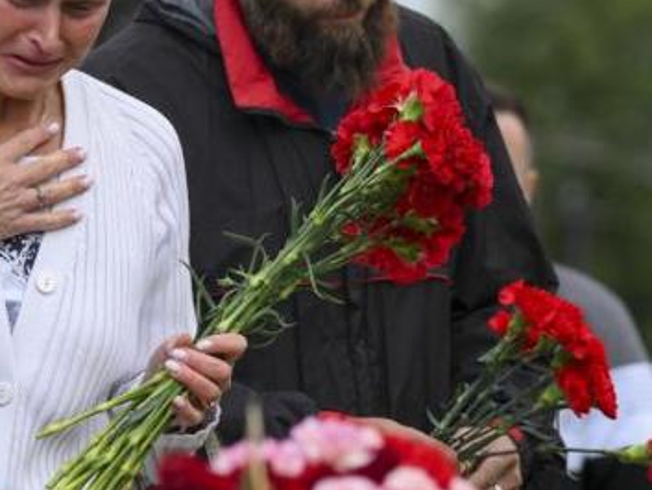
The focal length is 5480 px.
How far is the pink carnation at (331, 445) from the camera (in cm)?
563.7
